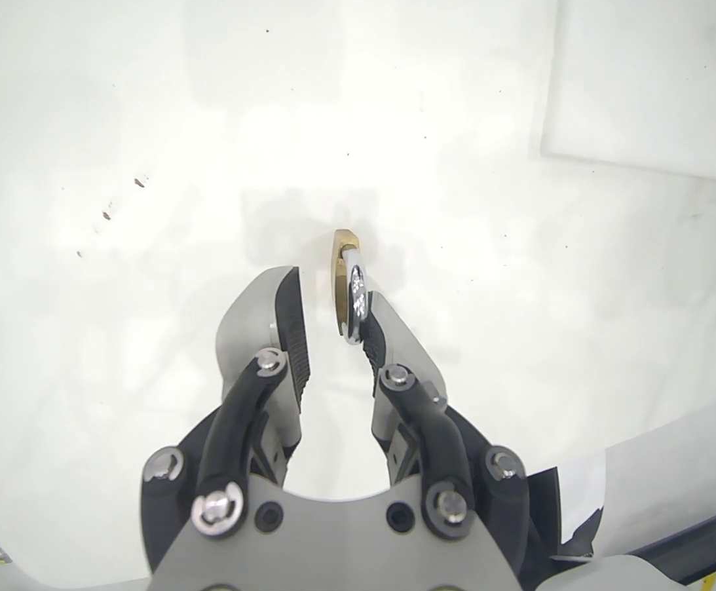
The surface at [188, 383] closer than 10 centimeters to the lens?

No

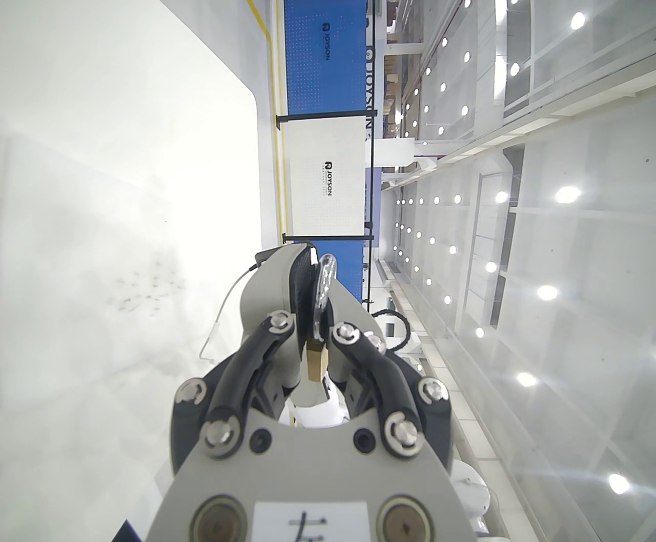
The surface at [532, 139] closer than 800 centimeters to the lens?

Yes

